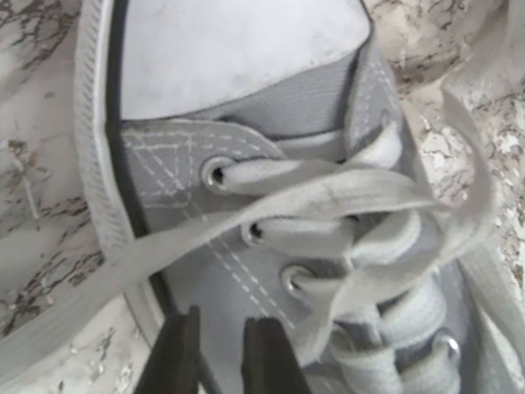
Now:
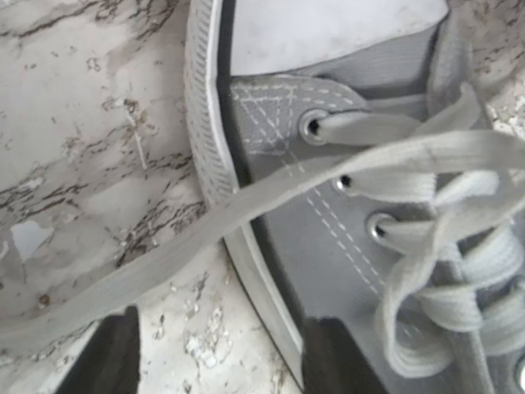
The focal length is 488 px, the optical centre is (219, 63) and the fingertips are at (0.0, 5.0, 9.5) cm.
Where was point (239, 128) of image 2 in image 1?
[133, 179]
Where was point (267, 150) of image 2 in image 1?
[167, 202]
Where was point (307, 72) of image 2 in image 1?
[208, 115]
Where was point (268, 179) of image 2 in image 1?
[169, 232]
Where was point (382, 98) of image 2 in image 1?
[295, 138]
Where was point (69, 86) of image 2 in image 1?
out of view
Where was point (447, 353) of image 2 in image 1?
out of view
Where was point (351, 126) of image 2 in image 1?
[259, 174]
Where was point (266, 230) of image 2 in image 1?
[167, 288]
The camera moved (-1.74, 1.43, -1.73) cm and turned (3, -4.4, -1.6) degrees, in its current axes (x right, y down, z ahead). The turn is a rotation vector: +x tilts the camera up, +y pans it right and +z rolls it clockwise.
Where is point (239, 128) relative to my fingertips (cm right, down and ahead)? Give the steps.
Same point in image 1: (133, 179)
Lens distortion: small
Without the rotation = (133, 179) rotated by (-3, 4.4, 1.6) degrees = (167, 203)
Shift in y = 203 - 128 = 75 px
Pixels from centre = 203 - 63 = 140 px
Depth = (focal length * move down - pixels from centre * move ahead) / shift = (488 * 1.43 - 140 * (-1.73)) / 75 = (697.84 - (-242.2)) / 75 = 940.04 / 75 = 12.5 cm
Right of the camera: about 0.5 cm
Down from the camera: about 1.5 cm
From the fingertips = (right, down, depth) - fingertips = (0.5, 1.5, 12.5) - (0.0, 5.0, 9.5) = (0.5, -3.5, 3.0) cm
Between the fingers? no
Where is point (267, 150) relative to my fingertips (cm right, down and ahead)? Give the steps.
Same point in image 1: (167, 202)
Lens distortion: small
Without the rotation = (167, 202) rotated by (-3, 4.4, 1.6) degrees = (200, 228)
Shift in y = 228 - 150 = 78 px
Pixels from centre = 228 - 63 = 165 px
Depth = (focal length * move down - pixels from centre * move ahead) / shift = (488 * 1.43 - 165 * (-1.73)) / 78 = (697.84 - (-285.45)) / 78 = 983.29 / 78 = 12.6 cm
Right of the camera: about 1.3 cm
Down from the camera: about 2.1 cm
From the fingertips = (right, down, depth) - fingertips = (1.3, 2.1, 12.6) - (0.0, 5.0, 9.5) = (1.3, -2.9, 3.1) cm
Between the fingers? no
